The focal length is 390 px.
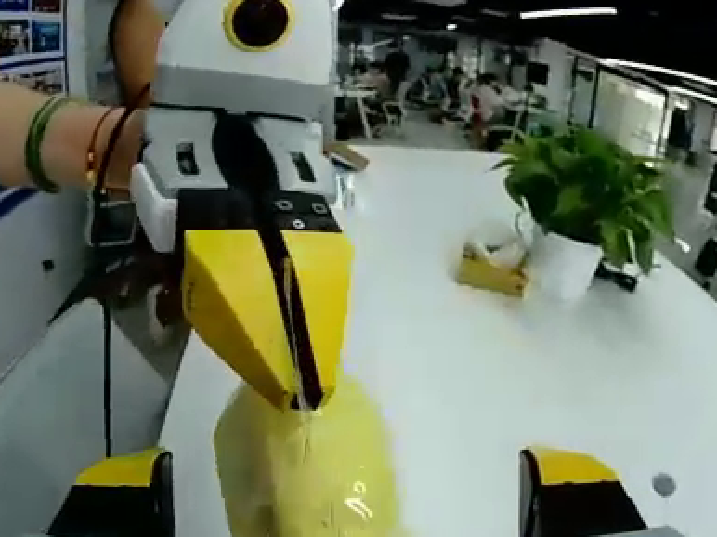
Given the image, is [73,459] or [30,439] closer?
[30,439]

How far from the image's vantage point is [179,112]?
0.144m

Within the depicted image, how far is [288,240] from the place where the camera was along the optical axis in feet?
0.357

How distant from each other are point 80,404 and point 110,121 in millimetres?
297

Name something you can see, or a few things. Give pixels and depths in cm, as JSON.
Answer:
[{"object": "large yellow silicone block", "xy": [318, 521], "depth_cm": 8.2}, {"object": "white table", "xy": [530, 383], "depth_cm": 49.4}, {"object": "potted plant", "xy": [582, 196], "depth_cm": 55.0}]

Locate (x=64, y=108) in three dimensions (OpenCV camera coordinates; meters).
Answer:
(-0.206, -0.116, 0.202)

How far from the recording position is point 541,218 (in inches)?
25.74

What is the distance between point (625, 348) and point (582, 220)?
0.235 m

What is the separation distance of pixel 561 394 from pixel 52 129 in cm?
62.5

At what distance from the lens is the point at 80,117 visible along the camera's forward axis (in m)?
0.202

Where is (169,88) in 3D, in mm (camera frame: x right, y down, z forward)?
(-77, -75, 136)

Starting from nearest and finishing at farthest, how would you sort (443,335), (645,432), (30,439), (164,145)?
(164,145) < (30,439) < (645,432) < (443,335)

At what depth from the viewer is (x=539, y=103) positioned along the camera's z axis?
5101mm

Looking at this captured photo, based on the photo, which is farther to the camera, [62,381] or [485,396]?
[485,396]

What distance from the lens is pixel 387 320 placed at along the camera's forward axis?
61.2 cm

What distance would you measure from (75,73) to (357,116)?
3.957 meters

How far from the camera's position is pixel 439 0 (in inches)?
189.16

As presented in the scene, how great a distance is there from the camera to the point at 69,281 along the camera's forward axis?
5.820 ft
